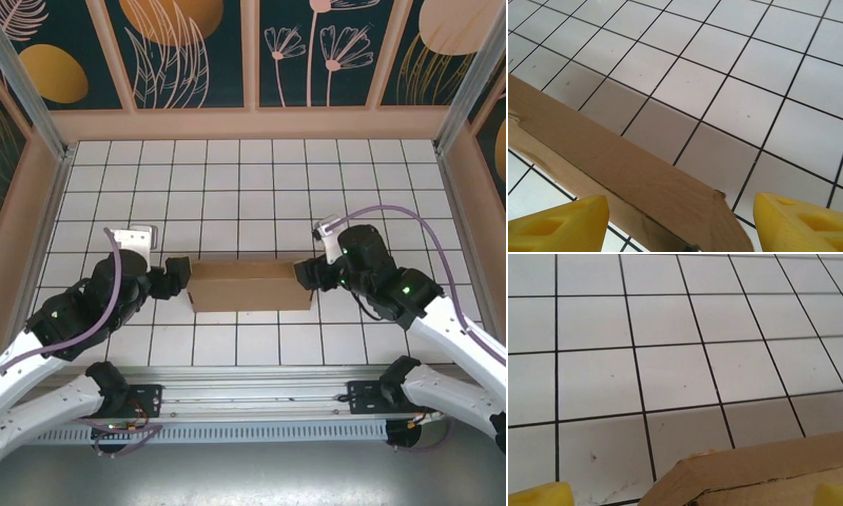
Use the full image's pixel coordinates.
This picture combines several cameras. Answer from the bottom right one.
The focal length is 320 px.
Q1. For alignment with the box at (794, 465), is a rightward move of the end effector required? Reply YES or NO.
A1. YES

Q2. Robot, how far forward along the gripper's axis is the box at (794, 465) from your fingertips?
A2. 7 centimeters

